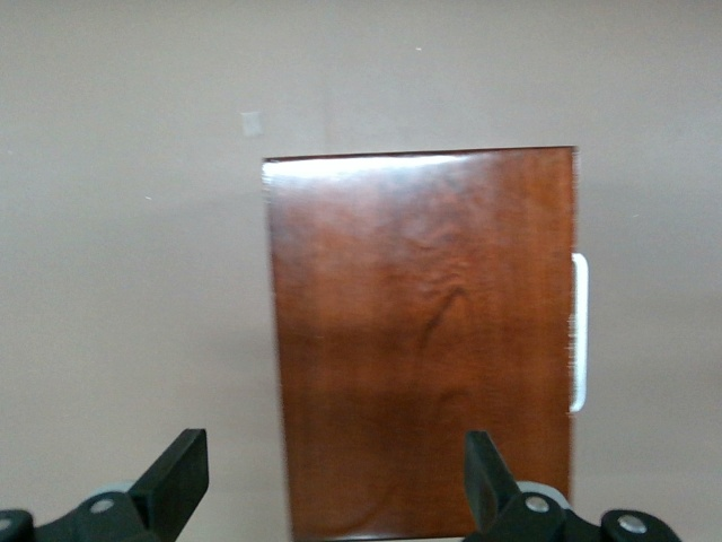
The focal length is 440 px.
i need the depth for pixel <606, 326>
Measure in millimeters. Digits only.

584

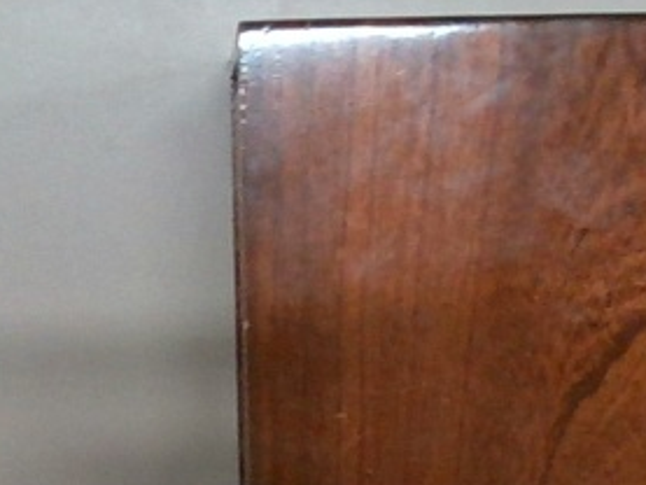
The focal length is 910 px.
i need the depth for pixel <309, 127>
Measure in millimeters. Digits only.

342

